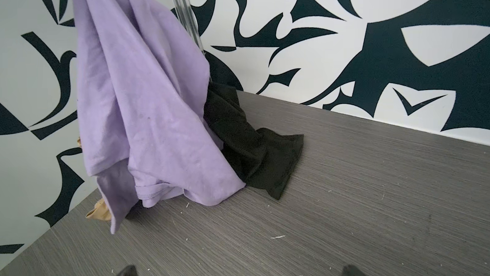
which is further from the gripper's fingertips, the lilac cloth at column 152, row 155 or the tan-orange cloth at column 101, row 213? give the object's name. -> tan-orange cloth
Express, in the camera's frame, the shift needed to bring the tan-orange cloth at column 101, row 213 to the location of the black cloth at column 261, row 153: left/right, up/down, forward/back. Report lengths in mm. Count right and down and forward as positive. -> 306, -104, 54
